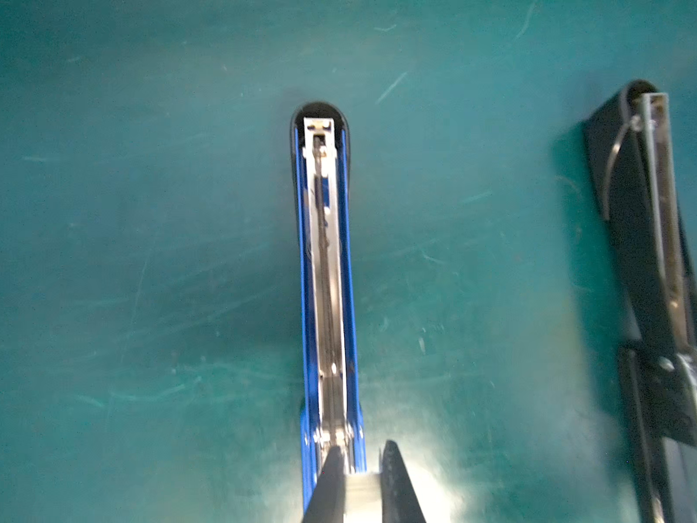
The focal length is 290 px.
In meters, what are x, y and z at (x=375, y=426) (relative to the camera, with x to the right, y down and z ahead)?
(0.015, 0.084, 0.153)

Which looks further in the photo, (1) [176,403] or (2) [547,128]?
(2) [547,128]

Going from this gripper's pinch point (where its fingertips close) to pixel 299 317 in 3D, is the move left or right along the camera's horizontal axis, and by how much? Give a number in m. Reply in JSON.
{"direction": "left", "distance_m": 0.029}

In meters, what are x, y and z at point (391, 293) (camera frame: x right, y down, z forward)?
(0.024, 0.017, 0.162)

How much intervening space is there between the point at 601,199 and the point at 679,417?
11.6 centimetres

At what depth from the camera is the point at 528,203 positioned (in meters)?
0.17

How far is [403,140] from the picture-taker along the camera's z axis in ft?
0.56

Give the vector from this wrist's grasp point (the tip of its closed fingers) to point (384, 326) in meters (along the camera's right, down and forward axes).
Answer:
(0.017, -0.023, 0.069)

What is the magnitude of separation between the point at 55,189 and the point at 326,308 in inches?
5.85

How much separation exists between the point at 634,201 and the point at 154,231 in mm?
257

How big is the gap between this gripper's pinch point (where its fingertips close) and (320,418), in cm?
4.0

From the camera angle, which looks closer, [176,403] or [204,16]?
[176,403]

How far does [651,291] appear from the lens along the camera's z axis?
0.490 feet

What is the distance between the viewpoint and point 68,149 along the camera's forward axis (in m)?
0.16

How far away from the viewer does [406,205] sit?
6.60 inches

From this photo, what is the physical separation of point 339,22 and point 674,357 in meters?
0.25

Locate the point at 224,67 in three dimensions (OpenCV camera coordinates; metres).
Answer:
(-0.067, -0.098, 0.169)

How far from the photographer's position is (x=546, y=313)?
16.7 cm

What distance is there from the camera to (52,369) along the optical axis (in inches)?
5.77

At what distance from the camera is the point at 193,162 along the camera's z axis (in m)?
0.16

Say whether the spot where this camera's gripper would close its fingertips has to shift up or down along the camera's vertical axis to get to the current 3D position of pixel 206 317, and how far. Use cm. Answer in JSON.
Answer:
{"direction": "up", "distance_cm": 3.0}

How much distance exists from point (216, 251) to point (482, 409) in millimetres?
167

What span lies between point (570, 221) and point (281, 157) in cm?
17.5

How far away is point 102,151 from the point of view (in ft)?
0.52
